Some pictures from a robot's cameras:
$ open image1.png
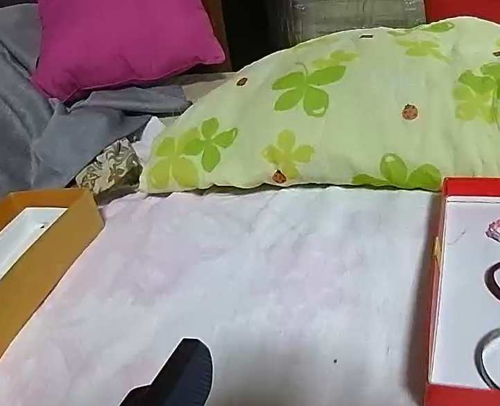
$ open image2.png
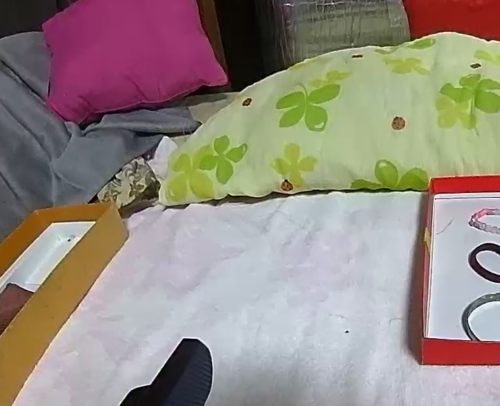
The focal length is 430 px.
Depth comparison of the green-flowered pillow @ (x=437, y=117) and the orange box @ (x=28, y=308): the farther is the green-flowered pillow.
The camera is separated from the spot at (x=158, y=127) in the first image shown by 0.72 meters.
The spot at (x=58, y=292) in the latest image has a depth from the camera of 0.49 meters.
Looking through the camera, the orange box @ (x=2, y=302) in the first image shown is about 0.40 meters away.
